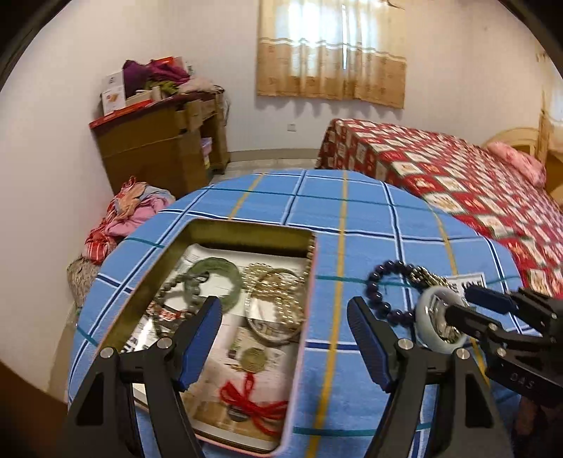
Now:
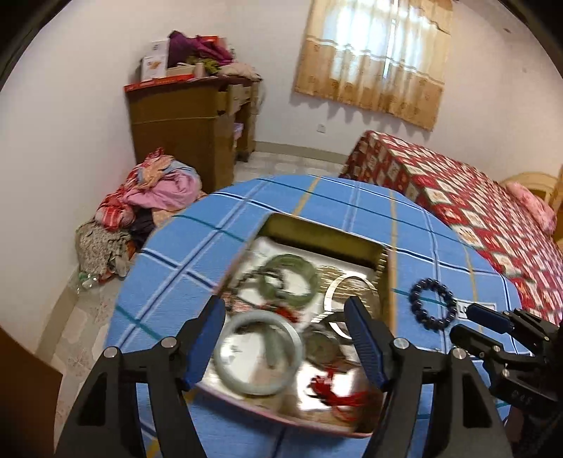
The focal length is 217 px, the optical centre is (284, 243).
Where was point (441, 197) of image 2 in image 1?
[410, 168]
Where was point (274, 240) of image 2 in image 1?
[204, 245]
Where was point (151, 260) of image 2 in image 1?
[102, 283]
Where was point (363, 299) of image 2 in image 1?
[293, 294]
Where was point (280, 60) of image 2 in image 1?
[239, 67]
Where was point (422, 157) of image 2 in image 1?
[391, 134]
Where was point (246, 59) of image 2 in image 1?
[204, 73]
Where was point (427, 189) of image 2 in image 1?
[394, 163]
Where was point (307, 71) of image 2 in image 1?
[266, 73]
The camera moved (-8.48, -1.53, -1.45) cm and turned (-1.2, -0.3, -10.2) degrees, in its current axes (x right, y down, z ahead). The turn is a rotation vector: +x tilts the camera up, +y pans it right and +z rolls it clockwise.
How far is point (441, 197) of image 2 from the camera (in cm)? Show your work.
Match in image 1: (410, 168)
Lens distortion: too large to triangulate
Depth by eye ≈ 53.1 cm
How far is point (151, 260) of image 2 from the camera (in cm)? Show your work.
Match in image 1: (102, 283)
Lens distortion: too large to triangulate
Depth by eye ≈ 21.8 cm
